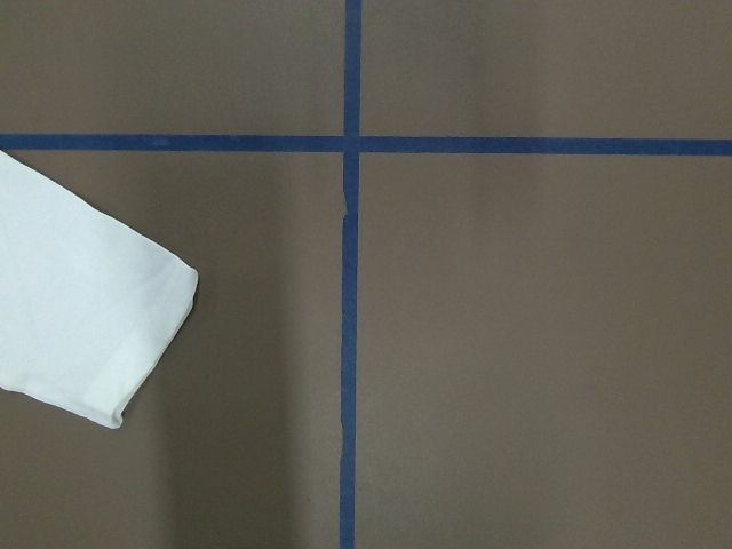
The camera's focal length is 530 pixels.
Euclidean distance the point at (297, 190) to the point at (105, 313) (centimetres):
14.9
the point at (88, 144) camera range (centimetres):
33.4
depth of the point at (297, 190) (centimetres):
33.6
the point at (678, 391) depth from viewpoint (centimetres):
34.6
